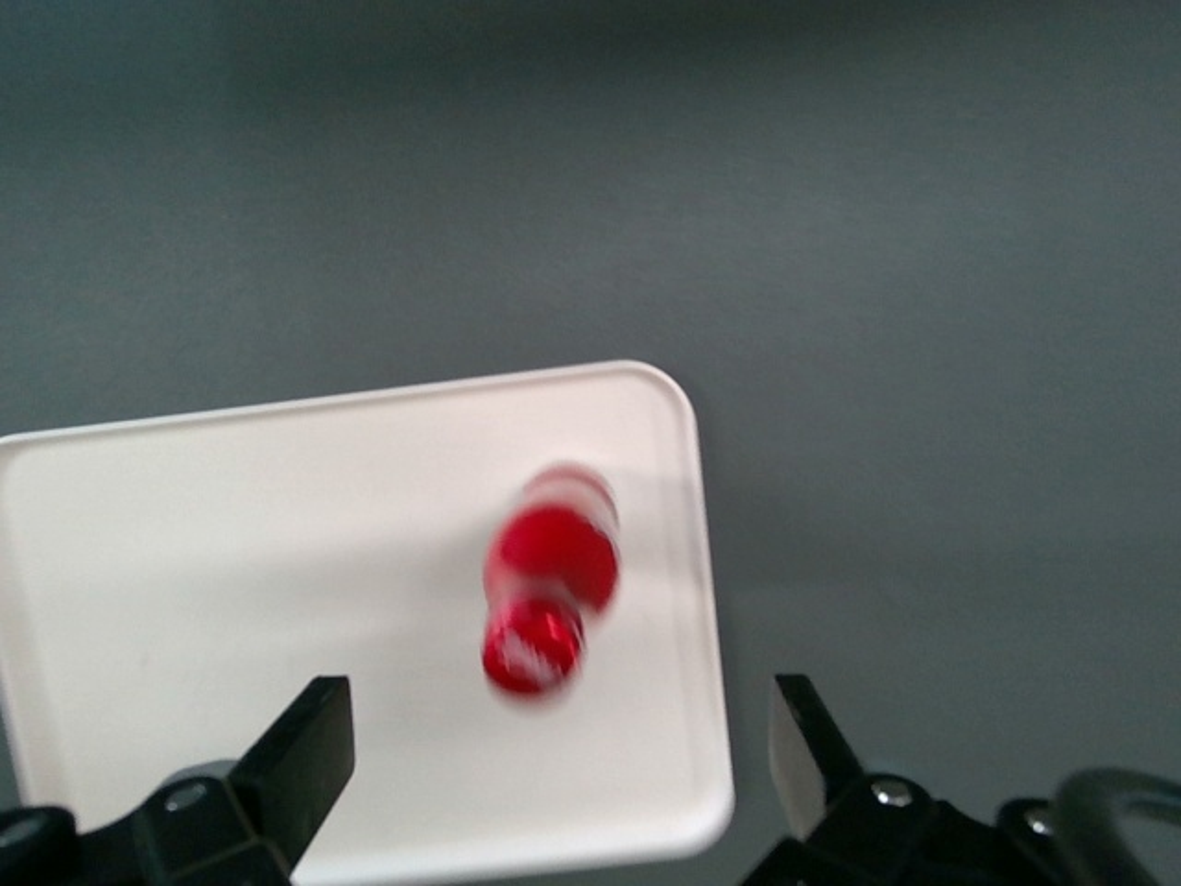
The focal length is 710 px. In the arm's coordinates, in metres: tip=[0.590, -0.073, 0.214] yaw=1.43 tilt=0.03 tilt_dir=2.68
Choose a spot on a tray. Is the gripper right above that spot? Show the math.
Tray: pixel (222, 554)
Where the gripper would land: (562, 627)
Offset right in the image ≈ -0.189 m
Offset up in the image ≈ -0.023 m (measured parallel to the ground, though from here the point appears above the landing spot)
Image right, in the arm's axes = (cos(yaw), sin(yaw)) = (cos(1.43), sin(1.43)) = (0.140, 0.990)
Image up, in the arm's axes = (-sin(yaw), cos(yaw)) = (-0.990, 0.140)
Move = offset right × image right + offset up × image up = -0.189 × (0.140, 0.990) + (-0.023) × (-0.990, 0.140) = (-0.004, -0.190) m
Goal = tip + move = (0.590, -0.073) + (-0.004, -0.190) = (0.586, -0.263) m
Distance to move = √((-0.004)² + (-0.190)²) = 0.190 m
Lined up (within 0.02 m)? 0.190 ≥ 0.02, so no
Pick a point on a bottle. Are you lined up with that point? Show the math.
Bottle: pixel (548, 597)
Where the gripper would land: (562, 627)
Offset right in the image ≈ -0.005 m
Offset up in the image ≈ 0.005 m
Image right, in the arm's axes = (cos(yaw), sin(yaw)) = (cos(1.43), sin(1.43)) = (0.140, 0.990)
Image up, in the arm's axes = (-sin(yaw), cos(yaw)) = (-0.990, 0.140)
Move = offset right × image right + offset up × image up = -0.005 × (0.140, 0.990) + 0.005 × (-0.990, 0.140) = (-0.006, -0.004) m
Goal = tip + move = (0.590, -0.073) + (-0.006, -0.004) = (0.584, -0.077) m
Distance to move = √((-0.006)² + (-0.004)²) = 0.007 m
Lined up (within 0.02 m)? 0.007 < 0.02, so yes
